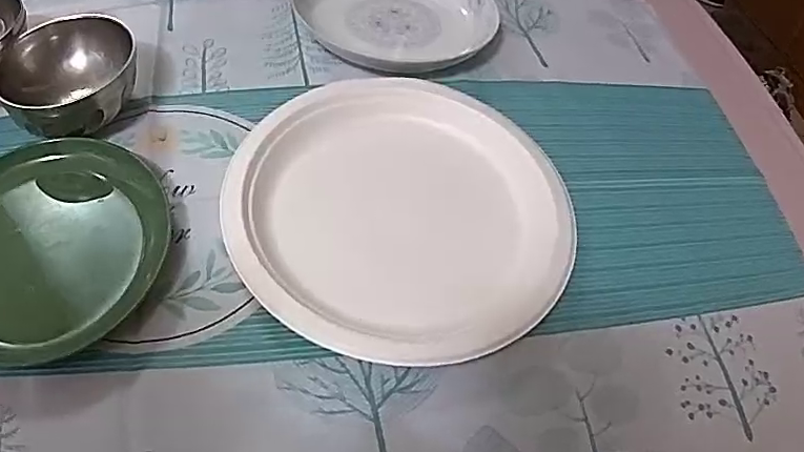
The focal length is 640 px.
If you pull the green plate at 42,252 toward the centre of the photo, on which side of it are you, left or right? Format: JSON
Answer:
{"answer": "right"}
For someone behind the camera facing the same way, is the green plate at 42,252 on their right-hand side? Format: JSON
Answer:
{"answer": "no"}
